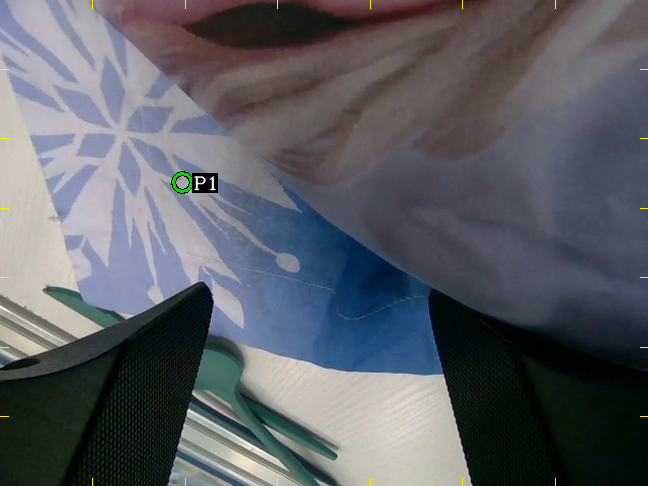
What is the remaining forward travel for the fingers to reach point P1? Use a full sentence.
The forward distance from the fingertips along the tool axis to point P1 is 3.0 cm.
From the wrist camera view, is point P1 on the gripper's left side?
Yes.
